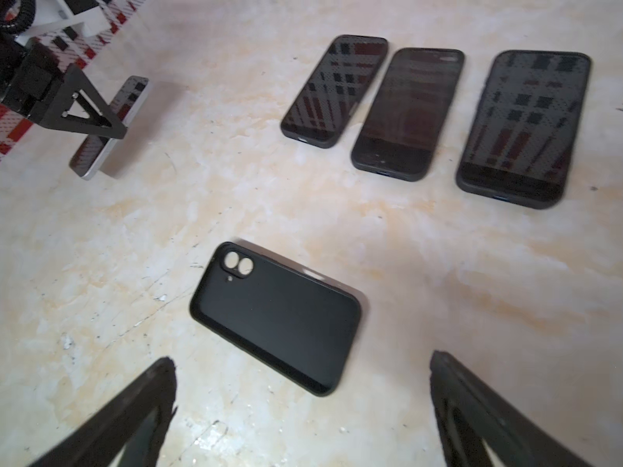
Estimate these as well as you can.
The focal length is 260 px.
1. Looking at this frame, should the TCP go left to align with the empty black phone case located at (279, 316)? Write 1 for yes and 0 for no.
1
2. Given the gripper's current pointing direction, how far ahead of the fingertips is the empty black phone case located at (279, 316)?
10.7 cm
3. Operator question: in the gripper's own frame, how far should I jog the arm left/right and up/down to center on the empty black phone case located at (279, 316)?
1.8 cm left, then 7.7 cm down
